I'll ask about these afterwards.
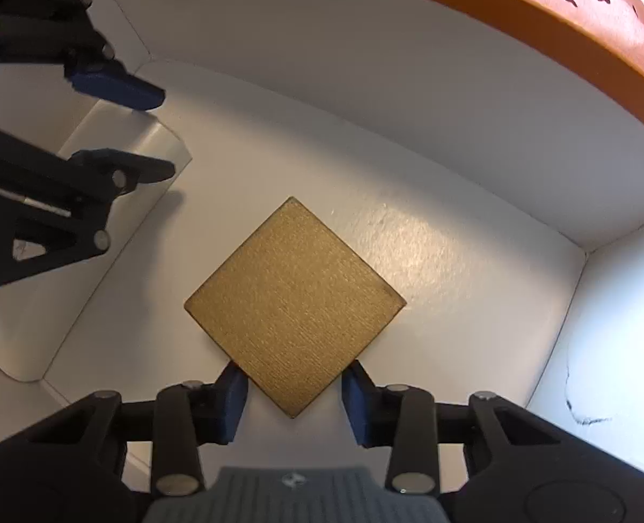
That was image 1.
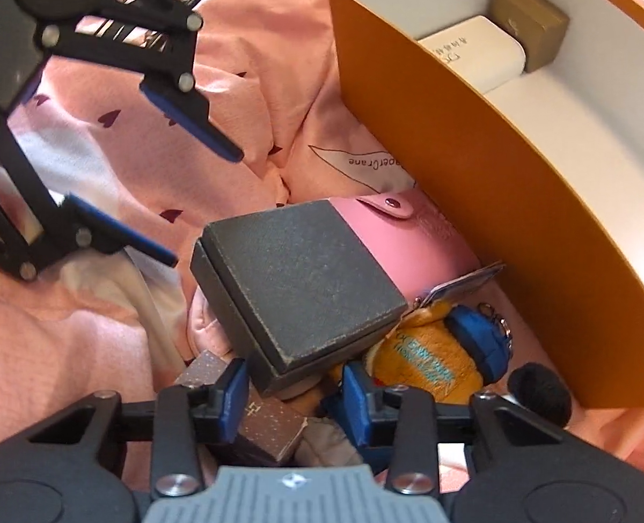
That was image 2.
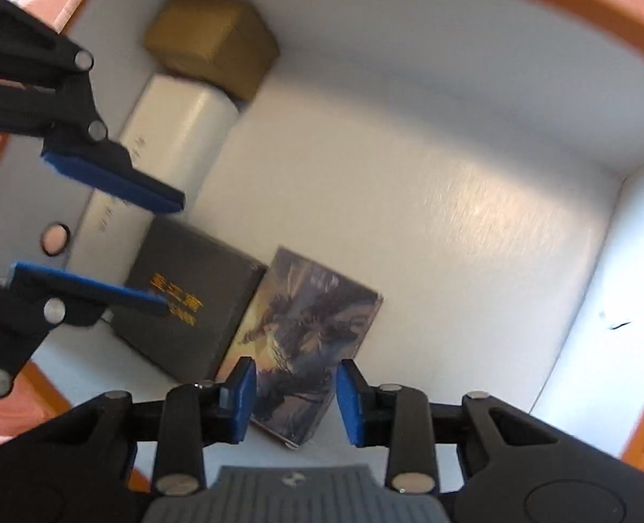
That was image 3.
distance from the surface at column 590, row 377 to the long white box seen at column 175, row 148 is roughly 24.0 cm
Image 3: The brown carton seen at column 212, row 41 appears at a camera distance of 18.0 cm.
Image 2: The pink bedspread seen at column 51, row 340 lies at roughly 10.4 cm from the camera.
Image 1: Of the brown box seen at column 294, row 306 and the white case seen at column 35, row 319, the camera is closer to the brown box.
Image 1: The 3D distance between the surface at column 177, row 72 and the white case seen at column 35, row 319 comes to 16.2 cm.
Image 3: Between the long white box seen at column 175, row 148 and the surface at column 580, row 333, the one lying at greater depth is the long white box seen at column 175, row 148.
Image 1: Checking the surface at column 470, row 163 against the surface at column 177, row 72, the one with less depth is the surface at column 470, row 163.
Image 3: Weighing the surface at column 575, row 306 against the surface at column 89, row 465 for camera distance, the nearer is the surface at column 89, row 465.
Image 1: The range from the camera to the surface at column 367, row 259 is 18.7 cm.
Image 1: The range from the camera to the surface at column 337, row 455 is 16.7 cm.
